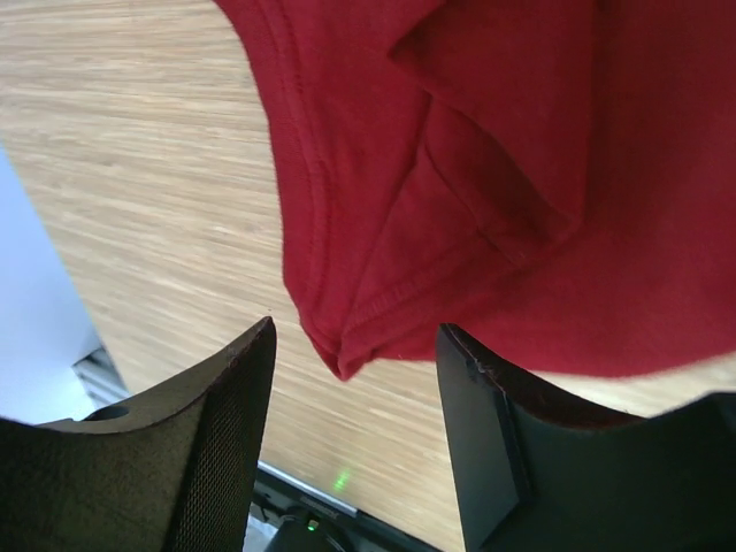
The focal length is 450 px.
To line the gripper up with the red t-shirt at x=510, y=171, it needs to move 4 centimetres right.
